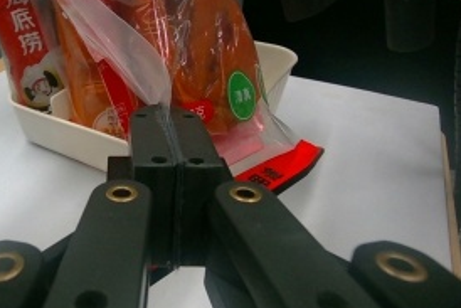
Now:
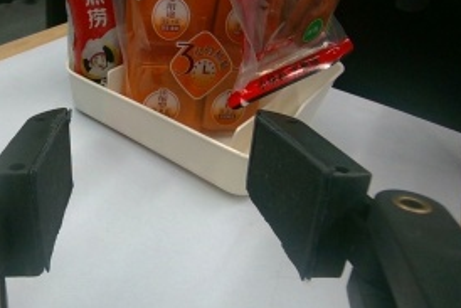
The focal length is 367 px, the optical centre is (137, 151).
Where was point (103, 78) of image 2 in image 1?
[48, 105]
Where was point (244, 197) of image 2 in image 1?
hidden
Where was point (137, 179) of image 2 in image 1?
hidden
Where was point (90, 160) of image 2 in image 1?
[45, 196]
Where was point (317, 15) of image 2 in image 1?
moved
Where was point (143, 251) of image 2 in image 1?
hidden
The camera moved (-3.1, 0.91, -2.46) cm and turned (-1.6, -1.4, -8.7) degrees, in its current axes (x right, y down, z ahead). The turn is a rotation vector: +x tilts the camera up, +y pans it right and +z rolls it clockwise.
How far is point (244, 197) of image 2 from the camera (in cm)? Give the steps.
In image 1: hidden, so can't triangulate
Depth by eye ≈ 31.7 cm
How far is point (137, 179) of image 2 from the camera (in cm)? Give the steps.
In image 1: hidden, so can't triangulate
Depth by eye ≈ 32.3 cm
